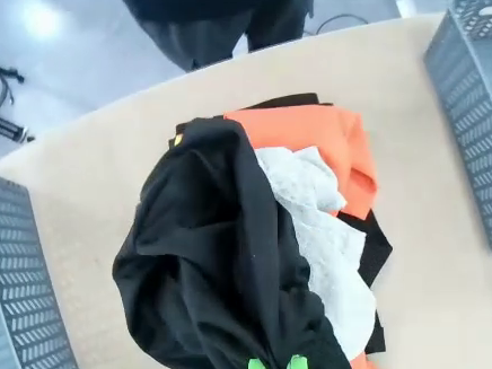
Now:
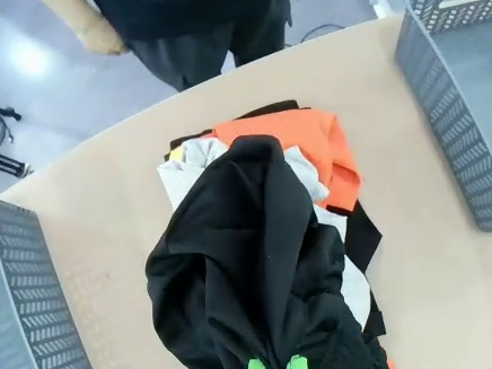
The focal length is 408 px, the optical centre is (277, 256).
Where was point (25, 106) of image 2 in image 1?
[29, 68]
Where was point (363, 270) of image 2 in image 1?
[370, 283]
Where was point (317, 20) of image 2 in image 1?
[337, 10]
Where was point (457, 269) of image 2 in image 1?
[466, 290]
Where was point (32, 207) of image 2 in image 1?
[23, 181]
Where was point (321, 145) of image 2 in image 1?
[340, 146]
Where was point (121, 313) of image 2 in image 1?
[109, 303]
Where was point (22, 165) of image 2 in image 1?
[20, 129]
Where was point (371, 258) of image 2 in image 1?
[379, 271]
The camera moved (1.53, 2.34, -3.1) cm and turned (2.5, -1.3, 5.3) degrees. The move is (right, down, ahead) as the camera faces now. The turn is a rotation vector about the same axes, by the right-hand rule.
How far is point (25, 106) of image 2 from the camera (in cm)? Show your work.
Same point in image 1: (29, 68)
Lens distortion: too large to triangulate
Depth by eye ~ 145.3 cm
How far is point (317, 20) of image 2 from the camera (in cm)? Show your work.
Same point in image 1: (337, 10)
Lens distortion: too large to triangulate
Depth by eye ~ 140.2 cm
